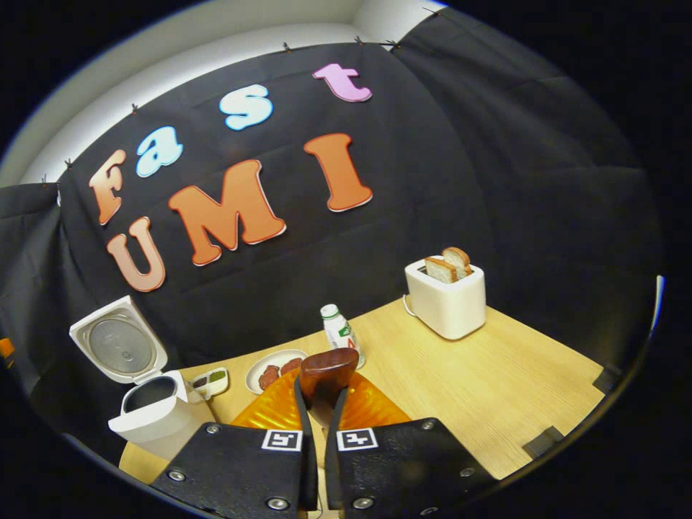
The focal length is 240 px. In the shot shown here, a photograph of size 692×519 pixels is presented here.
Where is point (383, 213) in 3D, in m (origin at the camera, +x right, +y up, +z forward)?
(0.134, 0.179, 0.785)

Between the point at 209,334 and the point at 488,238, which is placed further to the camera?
the point at 488,238

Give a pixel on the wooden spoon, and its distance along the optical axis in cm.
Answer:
(326, 372), 10.0 cm

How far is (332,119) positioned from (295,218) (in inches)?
17.19

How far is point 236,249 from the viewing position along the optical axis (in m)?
0.727

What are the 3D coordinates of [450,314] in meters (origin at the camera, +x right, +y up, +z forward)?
(0.227, -0.130, 0.446)

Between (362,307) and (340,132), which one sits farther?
(362,307)

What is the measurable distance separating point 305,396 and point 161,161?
0.975m

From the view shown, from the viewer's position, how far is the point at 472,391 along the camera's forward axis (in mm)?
307

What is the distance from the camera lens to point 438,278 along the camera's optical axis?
0.503m

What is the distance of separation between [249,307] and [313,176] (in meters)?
0.574

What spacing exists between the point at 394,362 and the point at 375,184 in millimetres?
627

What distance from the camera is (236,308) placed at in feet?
2.527

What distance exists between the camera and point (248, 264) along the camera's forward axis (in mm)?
745

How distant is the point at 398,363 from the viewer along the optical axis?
470mm

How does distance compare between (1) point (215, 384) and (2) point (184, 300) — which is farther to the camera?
(2) point (184, 300)

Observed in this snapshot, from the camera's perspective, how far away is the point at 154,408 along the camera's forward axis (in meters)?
0.222

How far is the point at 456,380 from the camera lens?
0.353 meters
